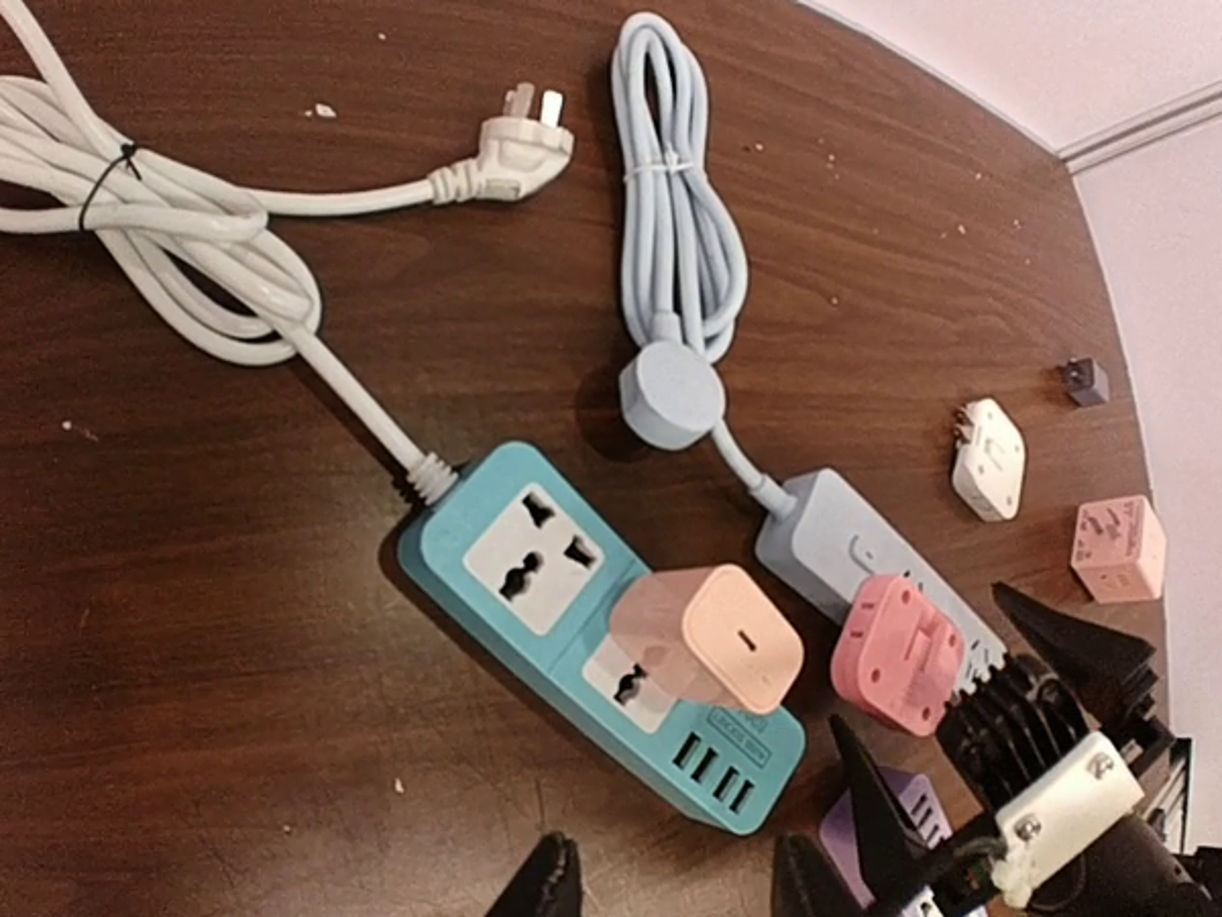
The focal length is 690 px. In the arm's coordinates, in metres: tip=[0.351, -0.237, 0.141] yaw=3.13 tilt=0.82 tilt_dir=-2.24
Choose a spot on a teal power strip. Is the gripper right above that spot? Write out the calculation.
Teal power strip: pixel (520, 561)
Where the gripper would land: (444, 741)
Gap right in the image ≈ 0.012 m
Gap up in the image ≈ 0.057 m
Image right, in the arm's axes = (cos(yaw), sin(yaw)) = (cos(3.13), sin(3.13)) = (-1.000, 0.012)
Image up, in the arm's axes = (-sin(yaw), cos(yaw)) = (-0.012, -1.000)
Move = gap right × image right + gap up × image up = 0.012 × (-1.000, 0.012) + 0.057 × (-0.012, -1.000) = (-0.013, -0.057) m
New position = tip + move = (0.351, -0.237) + (-0.013, -0.057) = (0.338, -0.294) m
Distance to move = √((-0.013)² + (-0.057)²) = 0.058 m
Lined up (within 0.02 m)? 0.058 ≥ 0.02, so no
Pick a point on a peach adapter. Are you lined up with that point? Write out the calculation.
Peach adapter: pixel (713, 636)
Where the gripper would land: (444, 741)
Gap right in the image ≈ 0.053 m
Gap up in the image ≈ 0.037 m
Image right, in the arm's axes = (cos(yaw), sin(yaw)) = (cos(3.13), sin(3.13)) = (-1.000, 0.012)
Image up, in the arm's axes = (-sin(yaw), cos(yaw)) = (-0.012, -1.000)
Move = gap right × image right + gap up × image up = 0.053 × (-1.000, 0.012) + 0.037 × (-0.012, -1.000) = (-0.053, -0.036) m
New position = tip + move = (0.351, -0.237) + (-0.053, -0.036) = (0.298, -0.273) m
Distance to move = √((-0.053)² + (-0.036)²) = 0.064 m
Lined up (within 0.02 m)? 0.064 ≥ 0.02, so no
